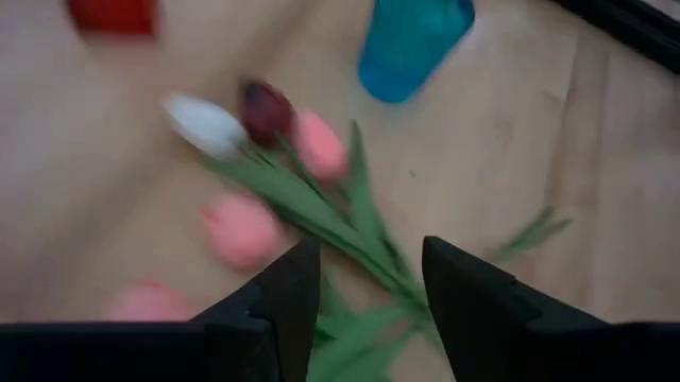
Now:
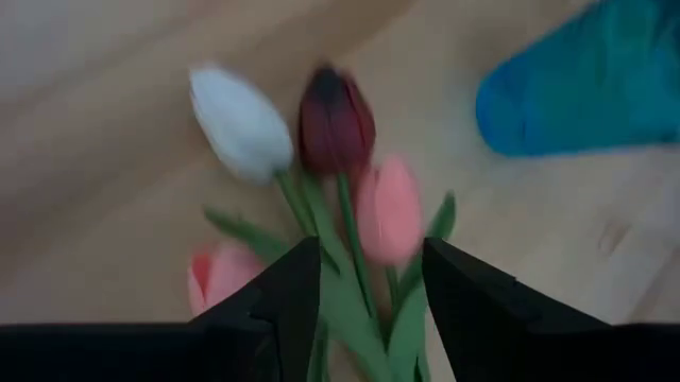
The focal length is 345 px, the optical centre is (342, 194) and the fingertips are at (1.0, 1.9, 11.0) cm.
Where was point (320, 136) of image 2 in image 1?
[259, 119]
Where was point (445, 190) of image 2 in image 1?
[349, 119]
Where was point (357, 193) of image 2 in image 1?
[294, 143]
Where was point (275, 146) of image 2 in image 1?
[233, 132]
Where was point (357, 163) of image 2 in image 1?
[288, 128]
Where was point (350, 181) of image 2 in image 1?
[287, 139]
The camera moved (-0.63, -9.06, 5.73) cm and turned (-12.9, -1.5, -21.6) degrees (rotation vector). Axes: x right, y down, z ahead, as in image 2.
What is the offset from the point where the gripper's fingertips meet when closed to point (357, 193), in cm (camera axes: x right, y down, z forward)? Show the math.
In image 1: (294, 143)
Lens distortion: small
Corrected for the turn = (294, 143) rotated by (12.9, 1.5, 21.6) degrees = (339, 48)
Shift in y = 48 − 193 = -145 px
Pixels from centre = 48 − 194 = -146 px
Depth = (focal length × move down − pixels from centre × move ahead) ÷ shift = (345 × (-9.06) − (-146) × 5.73) ÷ (-145) = (-3125.7 − (-836.58)) ÷ (-145) = -2289.12 ÷ (-145) = 15.8 cm
Right of the camera = (x − centre x) × depth ÷ focal length = (357 − 342) × 15.8 ÷ 345 = 0.7 cm
Down from the camera = (y − centre y) × depth ÷ focal length = (193 − 194) × 15.8 ÷ 345 = 0.0 cm
From the fingertips = (right, down, depth) − fingertips = (0.7, 0.0, 15.8) − (1.0, 1.9, 11.0) = (-0.3, -1.9, 4.8) cm
Would closing now pinch that exact spot? no
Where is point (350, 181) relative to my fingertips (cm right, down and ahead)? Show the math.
In image 1: (287, 139)
Lens distortion: small
Corrected for the turn = (287, 139) rotated by (12.9, 1.5, 21.6) degrees = (333, 41)
Shift in y = 41 − 181 = -140 px
Pixels from centre = 41 − 194 = -153 px
Depth = (focal length × move down − pixels from centre × move ahead) ÷ shift = (345 × (-9.06) − (-153) × 5.73) ÷ (-140) = (-3125.7 − (-876.69)) ÷ (-140) = -2249.01 ÷ (-140) = 16.1 cm
Right of the camera = (x − centre x) × depth ÷ focal length = (350 − 342) × 16.1 ÷ 345 = 0.4 cm
Down from the camera = (y − centre y) × depth ÷ focal length = (181 − 194) × 16.1 ÷ 345 = -0.6 cm
From the fingertips = (right, down, depth) − fingertips = (0.4, -0.6, 16.1) − (1.0, 1.9, 11.0) = (-0.6, -2.5, 5.1) cm
Would closing now pinch that exact spot? no
